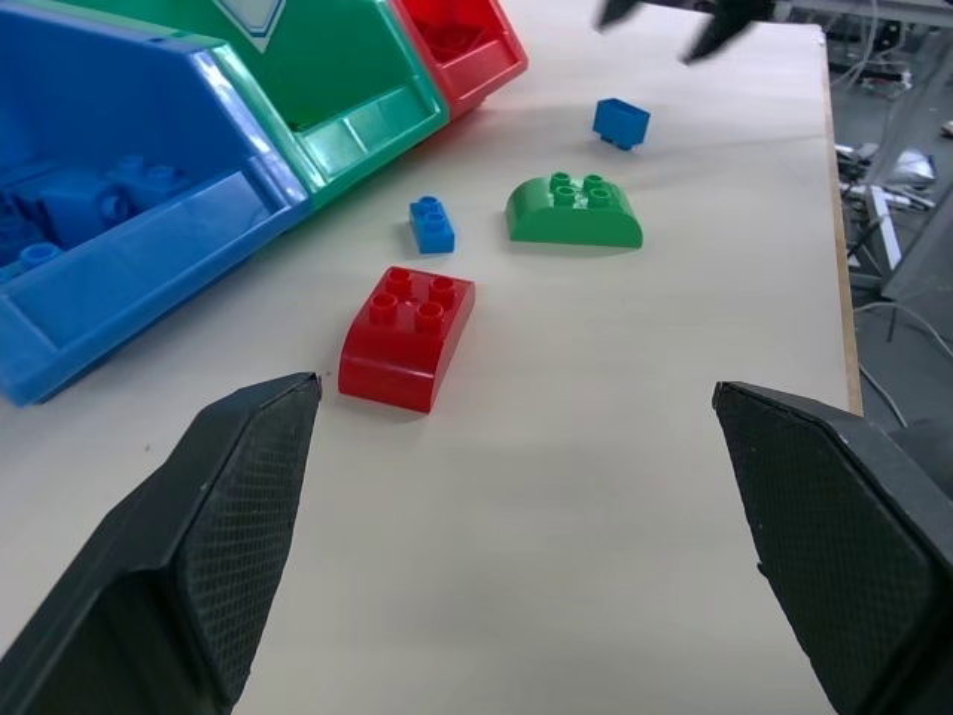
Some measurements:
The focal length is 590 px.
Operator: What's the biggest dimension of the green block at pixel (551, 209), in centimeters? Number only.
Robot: 5.7
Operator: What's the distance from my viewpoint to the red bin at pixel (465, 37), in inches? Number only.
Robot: 14.9
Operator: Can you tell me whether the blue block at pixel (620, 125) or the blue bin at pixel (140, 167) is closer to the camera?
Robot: blue bin
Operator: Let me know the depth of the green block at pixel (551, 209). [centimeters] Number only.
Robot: 26.2
